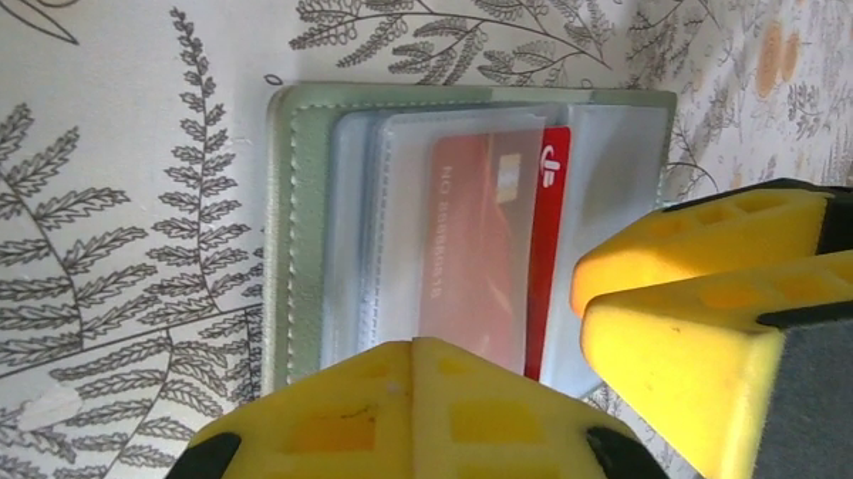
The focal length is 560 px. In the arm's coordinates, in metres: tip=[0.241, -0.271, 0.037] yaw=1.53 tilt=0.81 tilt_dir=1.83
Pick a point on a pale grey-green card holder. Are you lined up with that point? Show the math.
Pale grey-green card holder: pixel (306, 236)
Going straight down, the gripper lands at: (364, 340)
Error right in the picture ≈ -0.010 m
Error up in the picture ≈ 0.023 m
Picture right, in the arm's axes = (cos(yaw), sin(yaw)) = (cos(1.53), sin(1.53)) = (0.041, 0.999)
Picture up, in the arm's axes = (-sin(yaw), cos(yaw)) = (-0.999, 0.041)
Move = error right · picture right + error up · picture up = -0.010 · (0.041, 0.999) + 0.023 · (-0.999, 0.041) = (-0.023, -0.009) m
Target = tip + move = (0.241, -0.271) + (-0.023, -0.009) = (0.218, -0.280) m
Length of the move = √((-0.023)² + (-0.009)²) = 0.025 m
Lined up (within 0.02 m)? 0.025 ≥ 0.02, so no
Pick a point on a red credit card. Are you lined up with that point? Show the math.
Red credit card: pixel (549, 250)
Going straight down, the gripper lands at: (364, 340)
Error right in the picture ≈ 0.063 m
Error up in the picture ≈ 0.000 m
Picture right, in the arm's axes = (cos(yaw), sin(yaw)) = (cos(1.53), sin(1.53)) = (0.041, 0.999)
Picture up, in the arm's axes = (-sin(yaw), cos(yaw)) = (-0.999, 0.041)
Move = error right · picture right + error up · picture up = 0.063 · (0.041, 0.999) + 0.000 · (-0.999, 0.041) = (0.003, 0.063) m
Target = tip + move = (0.241, -0.271) + (0.003, 0.063) = (0.244, -0.208) m
Length of the move = √(0.003² + 0.063²) = 0.063 m
Lined up (within 0.02 m)? 0.063 ≥ 0.02, so no
